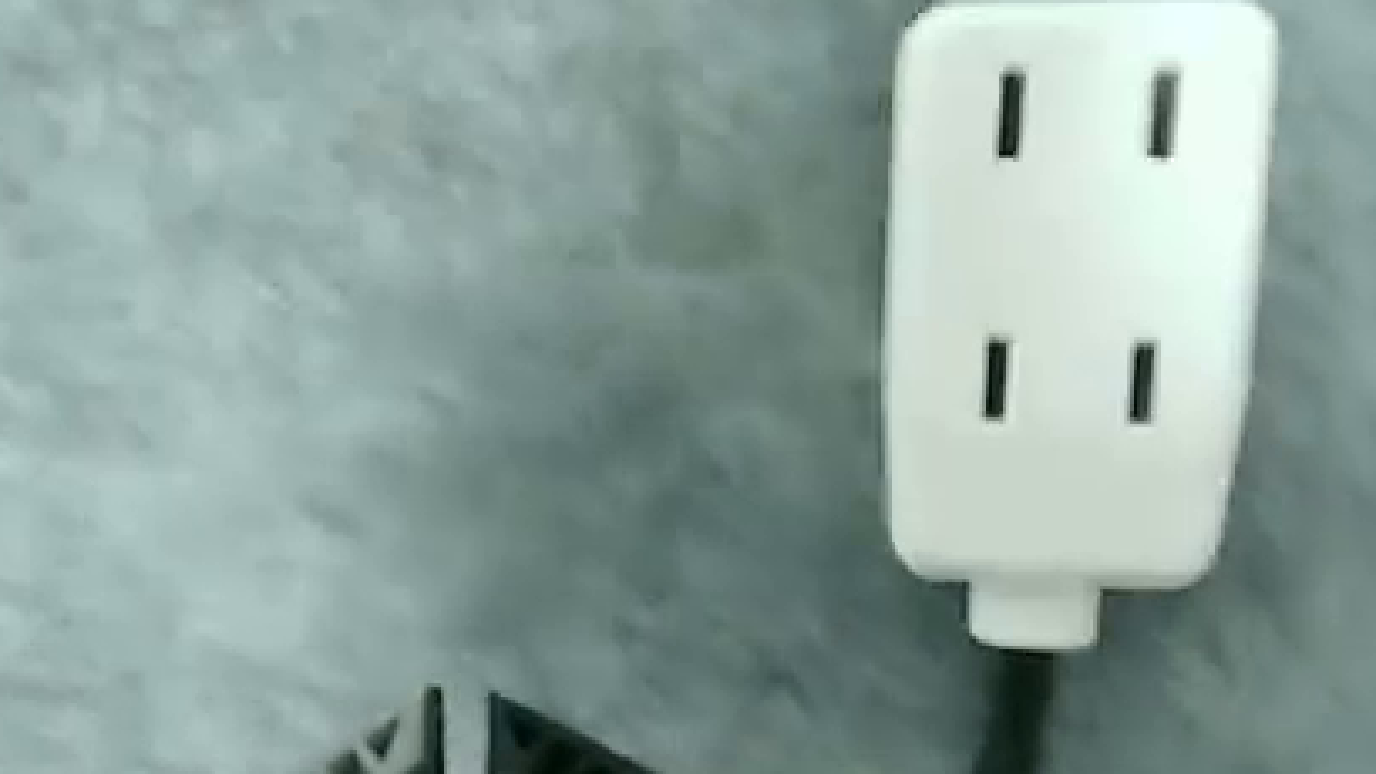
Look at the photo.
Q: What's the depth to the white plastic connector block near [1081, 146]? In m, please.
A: 0.12 meters
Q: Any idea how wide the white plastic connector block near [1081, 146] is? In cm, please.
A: 3 centimeters
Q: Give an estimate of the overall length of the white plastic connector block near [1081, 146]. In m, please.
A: 0.06 meters
